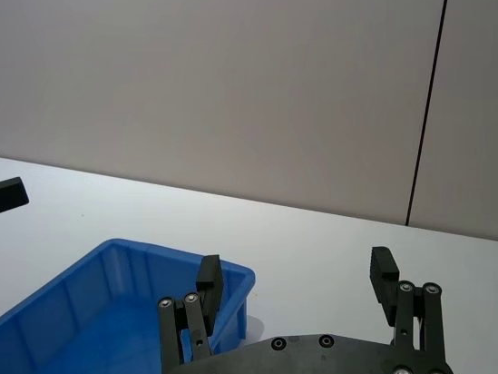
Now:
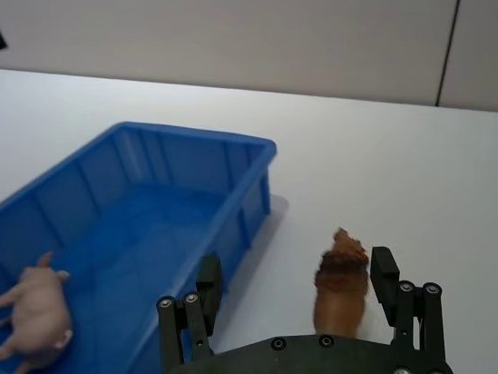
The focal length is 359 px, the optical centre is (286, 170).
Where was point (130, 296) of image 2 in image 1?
out of view
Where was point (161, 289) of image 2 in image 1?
out of view
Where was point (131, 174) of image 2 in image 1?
[113, 288]
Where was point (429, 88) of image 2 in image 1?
[400, 207]
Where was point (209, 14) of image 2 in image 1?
[203, 129]
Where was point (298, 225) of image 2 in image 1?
hidden
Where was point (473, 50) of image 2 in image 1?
[437, 179]
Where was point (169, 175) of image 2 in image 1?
[151, 291]
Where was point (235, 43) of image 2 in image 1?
[225, 155]
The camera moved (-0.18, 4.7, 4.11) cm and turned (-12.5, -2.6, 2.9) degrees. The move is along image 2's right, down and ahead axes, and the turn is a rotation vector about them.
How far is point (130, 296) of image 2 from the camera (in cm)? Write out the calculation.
Match in image 1: out of view, so can't triangulate
Depth ≈ 27.7 cm
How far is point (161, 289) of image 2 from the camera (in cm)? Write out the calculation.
Match in image 1: out of view, so can't triangulate
Depth ≈ 28.2 cm
